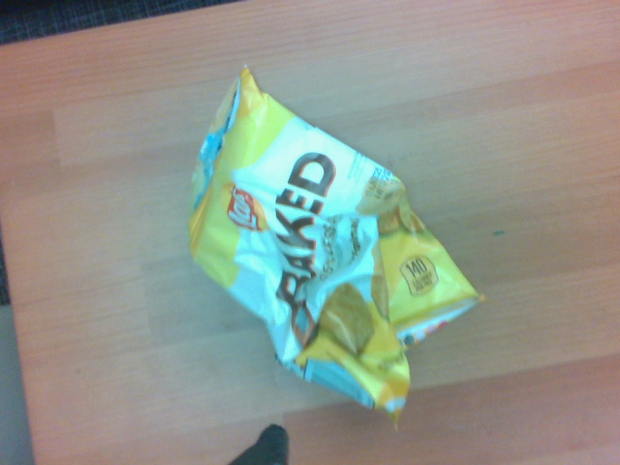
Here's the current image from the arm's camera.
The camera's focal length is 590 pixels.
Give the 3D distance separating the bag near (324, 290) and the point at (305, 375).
4.4 cm
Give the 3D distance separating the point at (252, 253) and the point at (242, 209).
2.8 cm
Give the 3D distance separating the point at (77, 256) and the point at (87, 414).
8.0 cm
